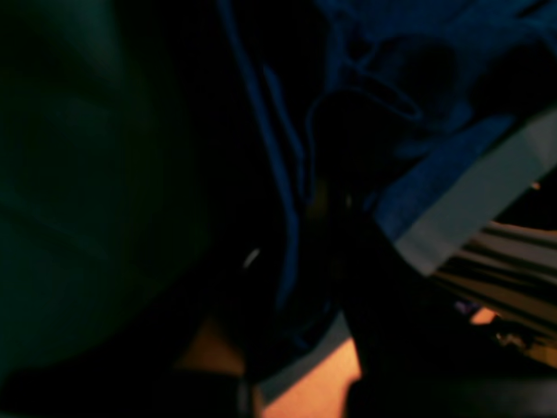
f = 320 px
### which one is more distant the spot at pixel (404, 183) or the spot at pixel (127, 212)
the spot at pixel (404, 183)

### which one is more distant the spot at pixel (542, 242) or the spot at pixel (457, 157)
the spot at pixel (542, 242)

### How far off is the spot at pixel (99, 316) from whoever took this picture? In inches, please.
3.9 inches

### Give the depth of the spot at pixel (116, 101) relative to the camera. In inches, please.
3.6 inches

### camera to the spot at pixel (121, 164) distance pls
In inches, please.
3.7 inches

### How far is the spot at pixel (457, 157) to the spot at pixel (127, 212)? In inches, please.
5.3 inches

